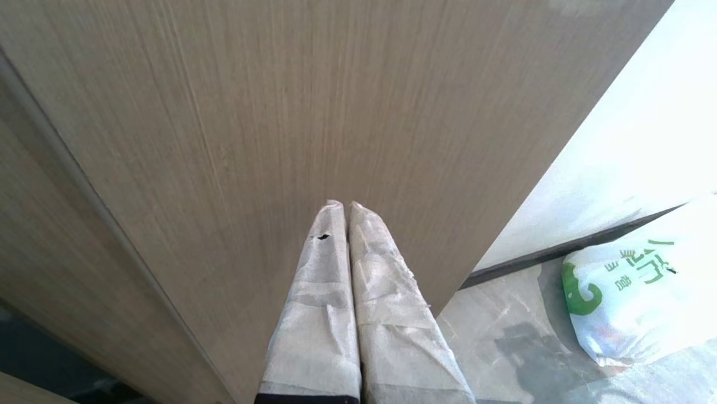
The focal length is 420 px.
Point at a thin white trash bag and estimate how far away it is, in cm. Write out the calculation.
Location: (638, 279)
Edge pixels: (633, 231), (678, 349)
Span in pixels = √((678 - 633)² + (349 - 231)²) = 126 px
True span ≈ 21.1 cm
Depth = focal length × true span / span in pixels = 420 × 21.1 / 126 = 70.3 cm
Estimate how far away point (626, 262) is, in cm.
71.2
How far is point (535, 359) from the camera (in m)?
0.782
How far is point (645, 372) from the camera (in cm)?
76.9
